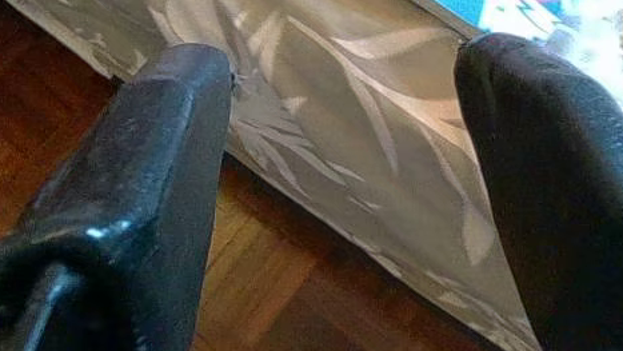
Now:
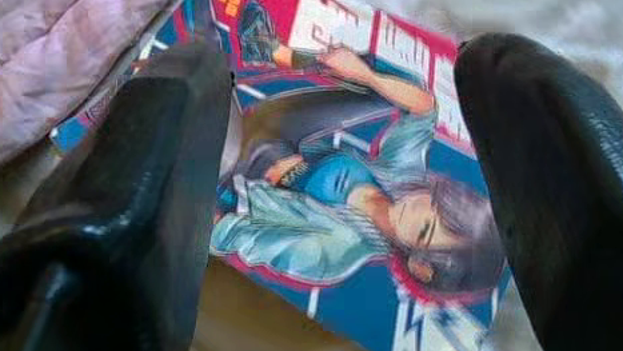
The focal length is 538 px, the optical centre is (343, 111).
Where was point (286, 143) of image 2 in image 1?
out of view
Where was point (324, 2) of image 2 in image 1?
out of view
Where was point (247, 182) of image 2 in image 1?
out of view
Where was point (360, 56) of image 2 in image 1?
out of view
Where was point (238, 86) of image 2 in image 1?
out of view
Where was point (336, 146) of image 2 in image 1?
out of view
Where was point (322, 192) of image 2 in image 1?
out of view
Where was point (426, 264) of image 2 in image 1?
out of view
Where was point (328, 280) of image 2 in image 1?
out of view
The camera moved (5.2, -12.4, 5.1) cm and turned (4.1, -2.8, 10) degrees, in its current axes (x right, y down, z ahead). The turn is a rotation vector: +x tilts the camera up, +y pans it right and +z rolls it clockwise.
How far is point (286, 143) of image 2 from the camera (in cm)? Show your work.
Match in image 1: out of view, so can't triangulate
Depth by eye ~ 24.1 cm
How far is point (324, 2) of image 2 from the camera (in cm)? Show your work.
Match in image 1: out of view, so can't triangulate
Depth by eye ~ 27.8 cm
